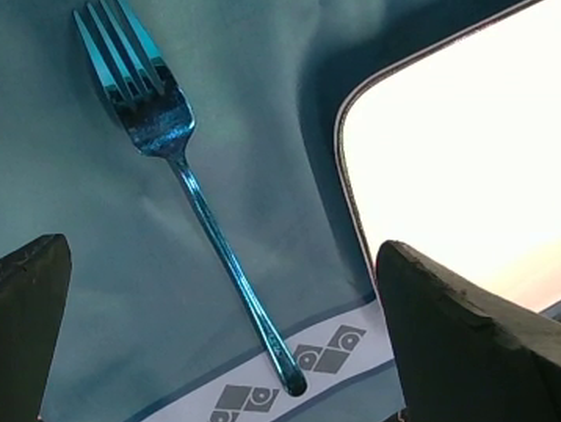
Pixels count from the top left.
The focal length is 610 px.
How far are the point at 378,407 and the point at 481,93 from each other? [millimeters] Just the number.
184
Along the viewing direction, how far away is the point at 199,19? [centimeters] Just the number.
21.7
